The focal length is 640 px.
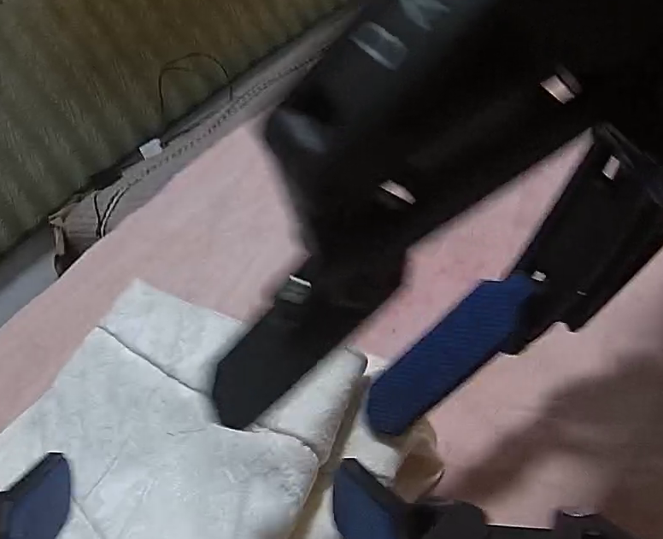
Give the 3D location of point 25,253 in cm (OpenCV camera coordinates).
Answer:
(-71.6, -4.7, 136.9)

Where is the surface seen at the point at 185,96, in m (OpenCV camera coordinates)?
(-0.368, -0.460, 1.590)

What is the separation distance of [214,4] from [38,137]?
0.64 meters

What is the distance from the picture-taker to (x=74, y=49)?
1.42m

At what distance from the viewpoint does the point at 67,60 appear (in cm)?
140.9

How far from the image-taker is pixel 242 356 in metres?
0.14

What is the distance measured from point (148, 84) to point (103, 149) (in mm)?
215

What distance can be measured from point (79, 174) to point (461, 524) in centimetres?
149.2

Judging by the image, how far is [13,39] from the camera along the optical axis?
4.366 feet

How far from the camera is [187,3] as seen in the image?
1602 millimetres

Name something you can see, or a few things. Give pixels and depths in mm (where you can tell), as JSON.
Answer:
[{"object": "olive padded headboard", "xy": [123, 27], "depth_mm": 1493}, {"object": "cream-white pants", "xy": [174, 463]}]

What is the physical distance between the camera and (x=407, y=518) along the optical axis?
100 millimetres

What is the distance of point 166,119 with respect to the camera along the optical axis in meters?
1.55

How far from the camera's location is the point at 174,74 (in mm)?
1572
